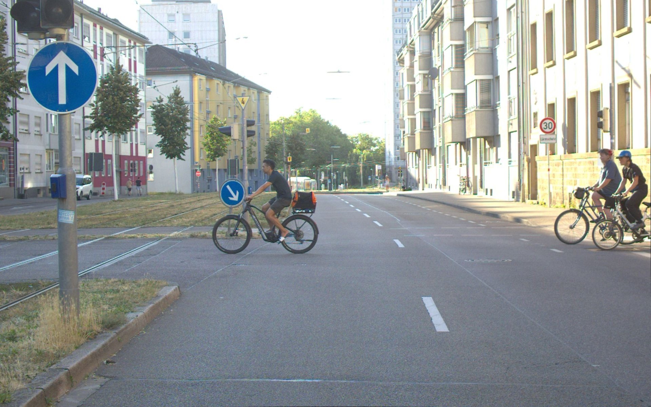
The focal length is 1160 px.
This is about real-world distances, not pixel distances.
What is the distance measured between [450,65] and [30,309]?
2721 inches

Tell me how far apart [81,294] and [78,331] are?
13.1ft

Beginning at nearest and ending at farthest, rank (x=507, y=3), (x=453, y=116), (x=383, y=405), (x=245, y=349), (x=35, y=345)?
(x=383, y=405) → (x=35, y=345) → (x=245, y=349) → (x=507, y=3) → (x=453, y=116)

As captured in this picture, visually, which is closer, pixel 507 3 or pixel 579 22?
pixel 579 22

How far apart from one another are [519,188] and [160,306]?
41029mm

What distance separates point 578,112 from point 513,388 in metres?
33.1

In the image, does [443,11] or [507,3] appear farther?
[443,11]

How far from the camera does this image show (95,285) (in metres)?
14.5

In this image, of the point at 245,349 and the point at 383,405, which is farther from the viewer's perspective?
the point at 245,349

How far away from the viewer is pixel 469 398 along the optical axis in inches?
314

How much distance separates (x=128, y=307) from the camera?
11.8 meters

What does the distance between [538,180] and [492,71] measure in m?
9.89

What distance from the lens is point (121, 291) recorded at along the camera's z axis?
43.6 ft

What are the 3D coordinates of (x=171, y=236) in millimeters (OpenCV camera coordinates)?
(-3412, 840, 26104)

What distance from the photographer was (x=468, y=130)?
65.4 meters

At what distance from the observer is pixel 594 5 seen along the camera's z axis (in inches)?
1477

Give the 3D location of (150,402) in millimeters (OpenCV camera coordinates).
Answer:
(-1131, 1320, 7594)

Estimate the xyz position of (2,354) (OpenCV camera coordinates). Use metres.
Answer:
(-2.49, 1.20, 9.02)

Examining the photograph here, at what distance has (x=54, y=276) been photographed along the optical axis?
16235 mm

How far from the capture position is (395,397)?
314 inches

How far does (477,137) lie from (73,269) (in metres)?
49.1

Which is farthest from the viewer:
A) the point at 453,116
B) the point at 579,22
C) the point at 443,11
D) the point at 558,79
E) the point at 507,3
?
the point at 443,11

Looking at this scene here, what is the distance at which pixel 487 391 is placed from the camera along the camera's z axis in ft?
26.7
